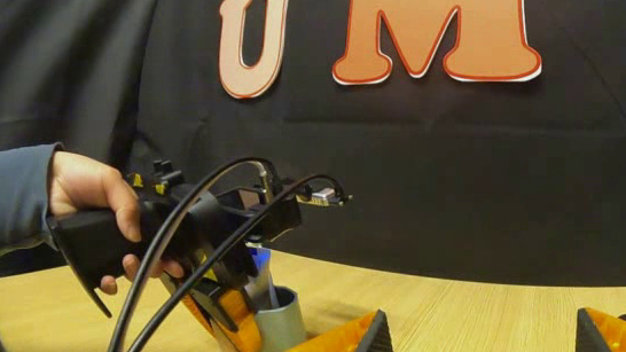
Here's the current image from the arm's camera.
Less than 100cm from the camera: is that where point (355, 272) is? Yep.
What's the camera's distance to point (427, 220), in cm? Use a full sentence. Point (427, 220) appears at a camera distance of 62cm.
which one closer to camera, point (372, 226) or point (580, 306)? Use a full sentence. In the comparison between point (372, 226) and point (580, 306), the closer to the camera is point (580, 306).
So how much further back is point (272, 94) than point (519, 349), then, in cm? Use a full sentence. The range offset of point (272, 94) beyond point (519, 349) is 44cm.
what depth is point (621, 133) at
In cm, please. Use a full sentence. By my estimate, point (621, 133) is 37cm from the camera.
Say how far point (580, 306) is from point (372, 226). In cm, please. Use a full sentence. In the real scene, point (580, 306) and point (372, 226) are separated by 41cm, point to point.
